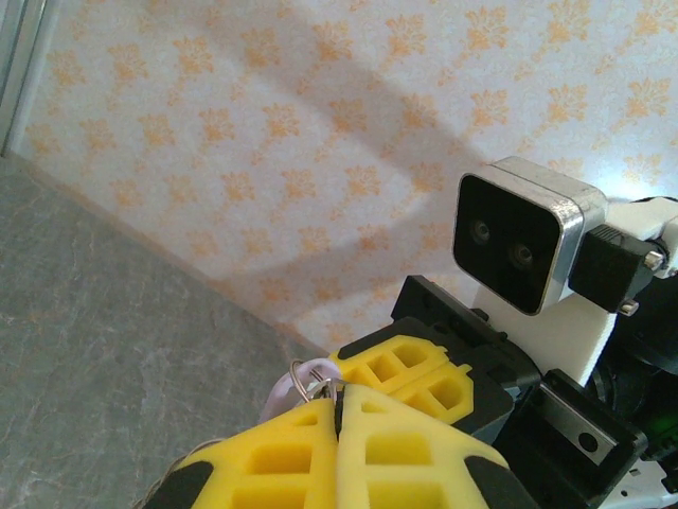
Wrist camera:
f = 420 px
Prompt: Need the camera-distance difference: the point at column 185, row 228 minus the point at column 370, row 374. Measure in cm. No need to be exact.
Response: 54 cm

Prompt: Does the point at column 153, row 257 appear deeper in the image than the point at column 256, row 471?
Response: Yep

Prompt: Give the depth of the point at column 412, row 204 relative to the camera. Measure in cm. No need to be exact.
Response: 62 cm

Prompt: Would the point at column 245, row 107 be more than 20 cm from the camera in this shot?
Response: Yep

Prompt: Looking at this photo, what's the depth of the point at column 113, row 343, in cm? No need to be exact.
Response: 51 cm

Prompt: What's the distance between the point at column 113, row 343 and the point at column 256, row 471, in cm? No need to be exact.
Response: 51 cm

